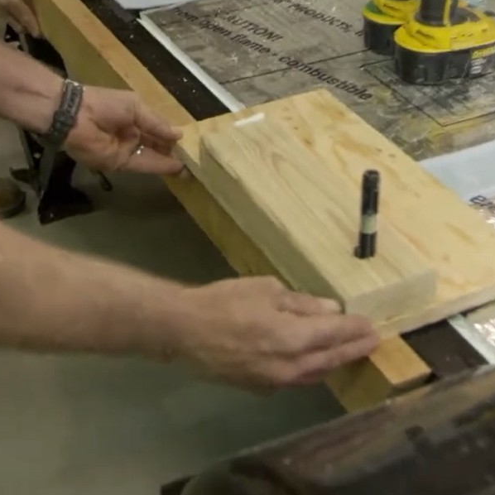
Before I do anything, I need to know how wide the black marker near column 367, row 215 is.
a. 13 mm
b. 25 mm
a.
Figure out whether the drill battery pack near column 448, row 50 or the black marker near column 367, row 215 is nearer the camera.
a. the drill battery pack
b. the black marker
b.
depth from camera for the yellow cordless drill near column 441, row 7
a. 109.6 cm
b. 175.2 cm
b.
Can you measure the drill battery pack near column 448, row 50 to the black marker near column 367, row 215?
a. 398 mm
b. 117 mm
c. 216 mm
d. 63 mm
a.
